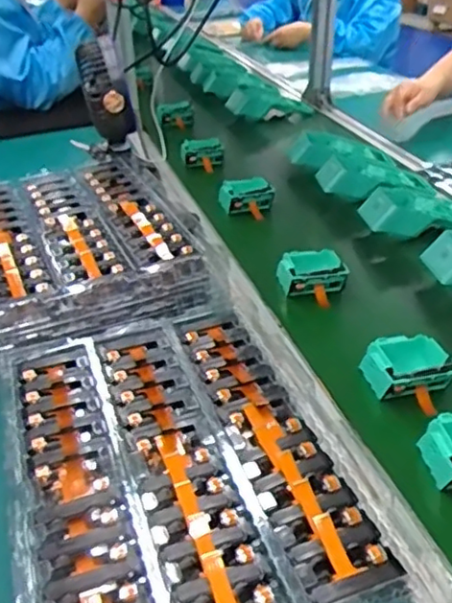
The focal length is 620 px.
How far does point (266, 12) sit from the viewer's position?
2.313m

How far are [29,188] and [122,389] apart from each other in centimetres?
44.1

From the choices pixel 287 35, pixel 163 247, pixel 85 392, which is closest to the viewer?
pixel 85 392

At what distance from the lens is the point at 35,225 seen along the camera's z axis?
0.804 m

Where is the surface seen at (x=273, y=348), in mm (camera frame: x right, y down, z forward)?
(48, 49, 633)

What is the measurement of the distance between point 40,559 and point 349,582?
0.704ft

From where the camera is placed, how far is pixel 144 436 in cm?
52.5

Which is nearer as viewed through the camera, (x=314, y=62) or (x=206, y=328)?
(x=206, y=328)

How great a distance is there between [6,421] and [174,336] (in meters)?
0.186

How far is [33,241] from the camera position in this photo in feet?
2.496

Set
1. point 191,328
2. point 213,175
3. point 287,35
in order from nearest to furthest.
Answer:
point 191,328 < point 213,175 < point 287,35

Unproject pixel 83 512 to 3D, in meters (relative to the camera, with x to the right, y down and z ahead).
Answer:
(-0.109, 0.161, 0.461)

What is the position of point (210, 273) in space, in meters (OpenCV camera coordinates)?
(-0.018, -0.031, 0.711)

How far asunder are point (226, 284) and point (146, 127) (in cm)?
75.5

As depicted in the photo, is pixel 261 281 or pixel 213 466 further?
pixel 261 281

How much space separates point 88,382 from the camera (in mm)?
590

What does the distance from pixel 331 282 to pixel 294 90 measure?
1099 mm

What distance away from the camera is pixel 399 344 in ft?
2.127

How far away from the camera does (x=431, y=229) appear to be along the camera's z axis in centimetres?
93.0

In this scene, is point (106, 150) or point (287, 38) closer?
point (106, 150)

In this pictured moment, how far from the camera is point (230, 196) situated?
0.986 metres

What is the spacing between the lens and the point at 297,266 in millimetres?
784

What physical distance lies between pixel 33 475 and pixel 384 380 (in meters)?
0.335
